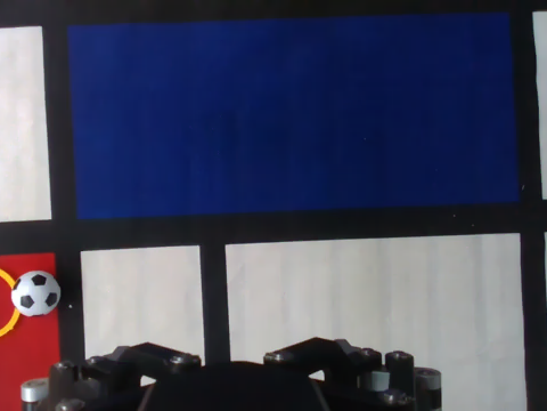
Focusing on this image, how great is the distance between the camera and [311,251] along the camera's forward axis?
0.424 meters

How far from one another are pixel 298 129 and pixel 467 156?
5.54 inches

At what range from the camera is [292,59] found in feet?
1.385

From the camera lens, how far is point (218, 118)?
418 millimetres

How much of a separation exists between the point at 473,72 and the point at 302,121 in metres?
0.145

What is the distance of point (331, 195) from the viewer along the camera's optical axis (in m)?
0.425

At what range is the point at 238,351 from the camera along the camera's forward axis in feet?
1.379

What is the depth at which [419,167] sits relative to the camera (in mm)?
430

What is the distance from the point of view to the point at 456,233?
1.421 feet

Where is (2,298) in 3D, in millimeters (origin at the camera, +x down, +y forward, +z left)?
(75, 406, 218)

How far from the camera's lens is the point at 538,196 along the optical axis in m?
0.438

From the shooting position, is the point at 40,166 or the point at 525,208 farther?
the point at 525,208

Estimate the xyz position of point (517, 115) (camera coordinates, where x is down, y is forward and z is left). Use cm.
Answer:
(-7.3, 43.6, -19.9)

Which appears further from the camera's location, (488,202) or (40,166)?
(488,202)

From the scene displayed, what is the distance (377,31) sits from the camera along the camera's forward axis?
427 mm

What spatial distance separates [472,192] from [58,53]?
35.5cm

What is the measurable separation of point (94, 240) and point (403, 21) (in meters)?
0.310

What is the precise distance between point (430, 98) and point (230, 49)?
0.168 meters

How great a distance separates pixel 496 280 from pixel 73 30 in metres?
0.400

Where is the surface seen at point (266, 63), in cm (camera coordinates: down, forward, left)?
(-11.6, 42.0, 0.6)
